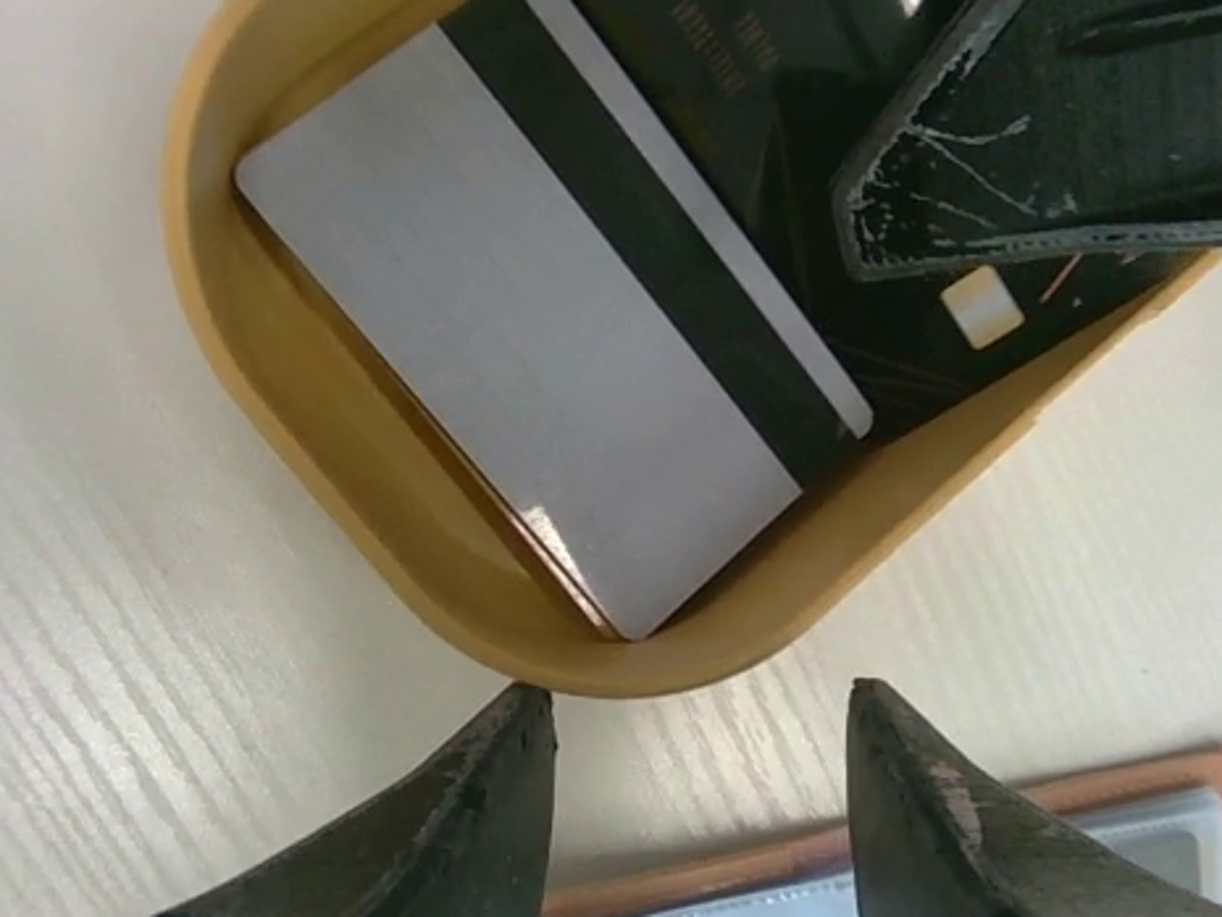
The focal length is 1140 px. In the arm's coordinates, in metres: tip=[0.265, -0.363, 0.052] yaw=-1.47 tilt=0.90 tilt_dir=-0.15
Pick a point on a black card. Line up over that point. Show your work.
Black card: pixel (750, 38)
Spot straight below the gripper: (697, 707)
Gap right in the picture ~ 0.016 m
Gap up in the picture ~ 0.099 m
Picture right, in the arm's axes = (cos(yaw), sin(yaw)) = (cos(-1.47), sin(-1.47)) = (0.101, -0.995)
Picture up, in the arm's axes = (-sin(yaw), cos(yaw)) = (0.995, 0.101)
Move = gap right * picture right + gap up * picture up = 0.016 * (0.101, -0.995) + 0.099 * (0.995, 0.101) = (0.100, -0.006) m
Goal = tip + move = (0.265, -0.363) + (0.100, -0.006) = (0.365, -0.369) m
Length of the move = sqrt(0.100**2 + (-0.006)**2) = 0.100 m
Lined up already (within 0.02 m)? 0.100 >= 0.02, so no
